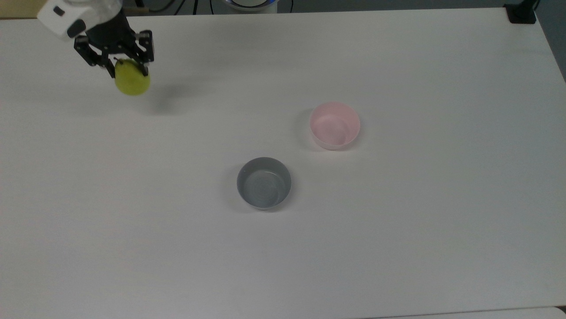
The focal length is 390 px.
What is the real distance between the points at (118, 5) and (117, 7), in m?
0.004
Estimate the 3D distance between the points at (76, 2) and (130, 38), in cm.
12.7
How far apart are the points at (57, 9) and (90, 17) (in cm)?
4.8
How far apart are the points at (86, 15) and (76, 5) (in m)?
0.019
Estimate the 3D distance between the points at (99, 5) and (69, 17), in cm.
4.7
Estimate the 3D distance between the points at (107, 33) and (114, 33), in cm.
1.2
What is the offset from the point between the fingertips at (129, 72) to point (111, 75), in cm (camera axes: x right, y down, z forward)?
-3.0, 0.9, -1.6
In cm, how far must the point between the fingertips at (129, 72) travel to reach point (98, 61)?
6.5
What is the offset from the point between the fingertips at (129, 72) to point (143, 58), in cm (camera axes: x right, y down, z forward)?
4.5, -1.9, -4.4
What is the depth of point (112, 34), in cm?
67.4
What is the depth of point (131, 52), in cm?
74.4
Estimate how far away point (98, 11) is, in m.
0.618
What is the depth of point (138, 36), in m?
0.727
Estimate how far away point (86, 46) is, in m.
0.730
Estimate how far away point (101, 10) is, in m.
0.618
